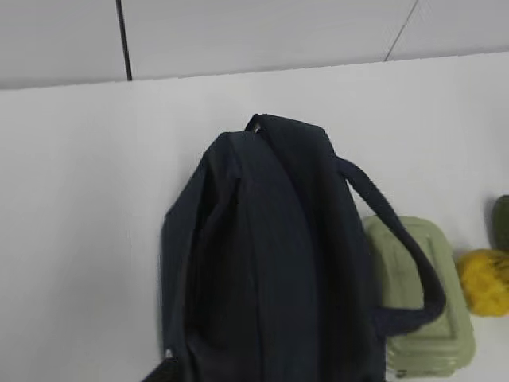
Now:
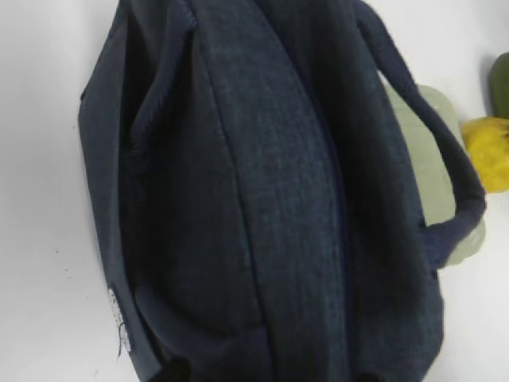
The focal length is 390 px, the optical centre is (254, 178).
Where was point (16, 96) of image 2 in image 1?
[133, 188]
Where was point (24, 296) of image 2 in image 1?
[110, 328]
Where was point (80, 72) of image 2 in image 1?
[177, 175]
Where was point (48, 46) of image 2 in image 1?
[160, 158]
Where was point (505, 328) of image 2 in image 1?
out of view
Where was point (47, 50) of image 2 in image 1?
[158, 161]
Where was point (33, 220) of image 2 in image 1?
[127, 272]
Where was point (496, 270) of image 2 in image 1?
out of view
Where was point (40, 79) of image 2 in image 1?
[151, 178]
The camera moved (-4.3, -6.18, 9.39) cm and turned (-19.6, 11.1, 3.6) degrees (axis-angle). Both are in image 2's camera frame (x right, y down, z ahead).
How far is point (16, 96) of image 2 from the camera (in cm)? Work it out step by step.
Match in image 1: (133, 188)
Lens distortion: small
Without the rotation = (133, 188) rotated by (19.6, -11.1, -3.6) degrees = (31, 56)
Parallax in y = 56 - 96 = -40 px
Pixels from centre = 56 - 178 = -122 px
Depth = (focal length × move down - pixels from centre × move ahead) / parallax = (390 × (-6.18) - (-122) × 9.39) / (-40) = (-2410.2 - (-1145.58)) / (-40) = -1264.62 / (-40) = 31.6 cm
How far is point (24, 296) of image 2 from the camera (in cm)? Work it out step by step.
Match in image 1: (110, 328)
Lens distortion: small
Without the rotation = (110, 328) rotated by (19.6, -11.1, -3.6) degrees = (37, 205)
Parallax in y = 205 - 296 = -91 px
Pixels from centre = 205 - 178 = 27 px
Depth = (focal length × move down - pixels from centre × move ahead) / parallax = (390 × (-6.18) - 27 × 9.39) / (-91) = (-2410.2 - 253.53) / (-91) = -2663.73 / (-91) = 29.3 cm
